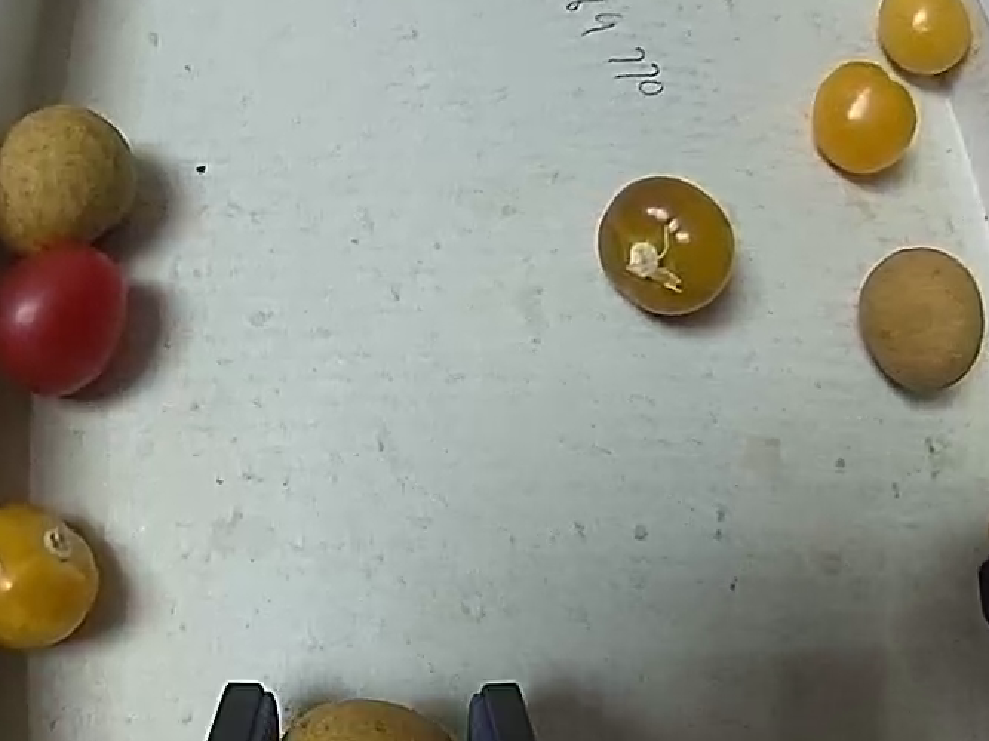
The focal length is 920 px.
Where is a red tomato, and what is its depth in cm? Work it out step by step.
Pixel: (55, 316)
Edge pixels: (21, 384), (89, 247)
Size in pixels = √((89 − 21)² + (384 − 247)²) = 153 px
Physical size ≈ 2.4 cm
Depth = focal length × physical size / size in pixels = 920 × 2.4 / 153 = 14.4 cm
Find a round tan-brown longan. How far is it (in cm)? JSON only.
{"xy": [921, 303], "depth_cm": 13.8}
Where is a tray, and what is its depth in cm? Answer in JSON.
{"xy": [384, 443], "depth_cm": 14.8}
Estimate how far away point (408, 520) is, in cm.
14.6
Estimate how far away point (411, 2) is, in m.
0.166
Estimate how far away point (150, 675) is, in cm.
14.0
